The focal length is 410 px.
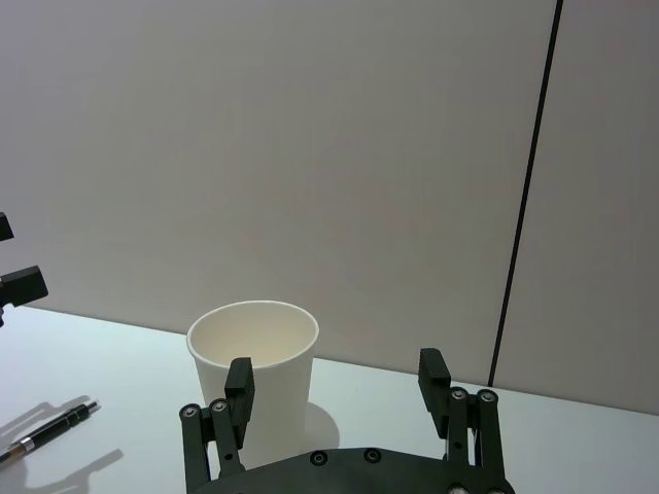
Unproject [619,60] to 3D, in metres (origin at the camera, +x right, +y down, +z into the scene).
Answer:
(0.202, -0.129, 0.277)

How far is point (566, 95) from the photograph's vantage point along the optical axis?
0.293 meters

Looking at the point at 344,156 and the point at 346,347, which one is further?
the point at 346,347

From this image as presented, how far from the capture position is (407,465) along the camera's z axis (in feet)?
0.316

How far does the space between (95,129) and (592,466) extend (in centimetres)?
54.2

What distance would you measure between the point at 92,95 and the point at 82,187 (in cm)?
10.4

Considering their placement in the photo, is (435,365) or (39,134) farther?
(39,134)

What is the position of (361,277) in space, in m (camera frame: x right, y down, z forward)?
(0.035, 0.029, 0.392)

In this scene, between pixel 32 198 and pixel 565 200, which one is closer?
pixel 565 200

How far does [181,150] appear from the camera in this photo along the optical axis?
40.0cm

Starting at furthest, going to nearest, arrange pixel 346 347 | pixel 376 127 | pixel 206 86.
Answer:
1. pixel 346 347
2. pixel 206 86
3. pixel 376 127

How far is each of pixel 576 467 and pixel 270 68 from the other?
0.402 metres

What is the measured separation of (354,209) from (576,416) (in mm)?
267

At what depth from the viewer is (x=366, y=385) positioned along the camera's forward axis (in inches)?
15.65

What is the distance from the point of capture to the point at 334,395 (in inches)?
15.19

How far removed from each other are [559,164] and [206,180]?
1.028ft

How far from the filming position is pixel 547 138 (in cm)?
30.6

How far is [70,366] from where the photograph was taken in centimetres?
43.0

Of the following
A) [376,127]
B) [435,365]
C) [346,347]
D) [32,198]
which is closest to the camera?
[435,365]

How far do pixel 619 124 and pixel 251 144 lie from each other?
0.964 ft

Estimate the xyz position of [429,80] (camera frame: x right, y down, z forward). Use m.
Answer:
(0.081, -0.130, 0.316)

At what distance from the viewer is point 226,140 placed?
383 mm

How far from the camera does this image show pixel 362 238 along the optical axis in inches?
14.86
